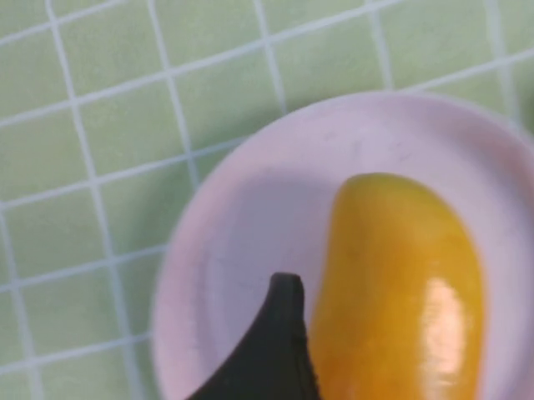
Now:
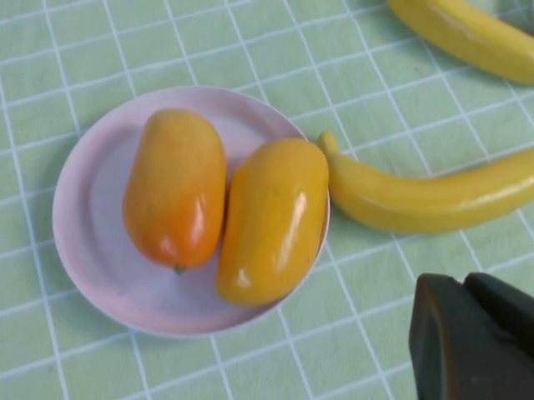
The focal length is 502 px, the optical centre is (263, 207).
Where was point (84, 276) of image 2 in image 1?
out of view
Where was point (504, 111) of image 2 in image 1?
out of view
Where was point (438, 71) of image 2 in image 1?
out of view
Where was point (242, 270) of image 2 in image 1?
out of view
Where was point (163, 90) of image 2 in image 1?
[336, 99]
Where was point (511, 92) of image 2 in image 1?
out of view
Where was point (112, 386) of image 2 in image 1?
out of view
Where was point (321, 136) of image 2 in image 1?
out of view
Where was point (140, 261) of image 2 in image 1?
hidden
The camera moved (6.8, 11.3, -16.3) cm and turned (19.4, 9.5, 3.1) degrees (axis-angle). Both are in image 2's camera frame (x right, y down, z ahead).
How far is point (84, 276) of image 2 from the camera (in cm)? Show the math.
Same point in image 1: out of view, so can't triangulate
Depth by eye ~ 32.7 cm
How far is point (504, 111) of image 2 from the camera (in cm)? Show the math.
Same point in image 1: out of view, so can't triangulate
Depth by eye ~ 39.9 cm
